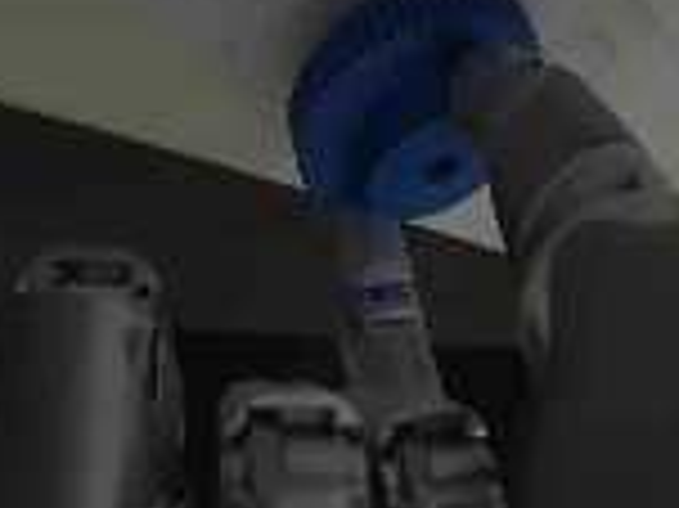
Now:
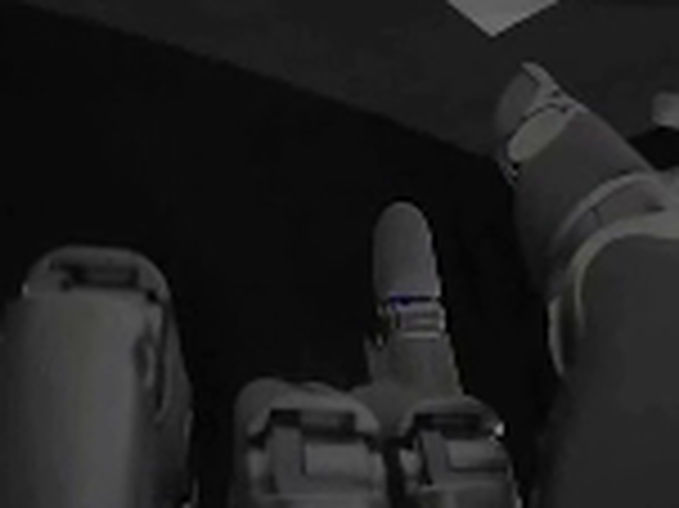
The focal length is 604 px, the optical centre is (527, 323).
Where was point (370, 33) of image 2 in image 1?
[511, 309]
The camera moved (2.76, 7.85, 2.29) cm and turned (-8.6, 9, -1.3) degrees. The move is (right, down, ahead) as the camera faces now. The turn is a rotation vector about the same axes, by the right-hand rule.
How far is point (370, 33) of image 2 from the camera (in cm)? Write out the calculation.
In image 1: (511, 309)
Lens distortion: too large to triangulate
Depth by eye ~ 35.0 cm
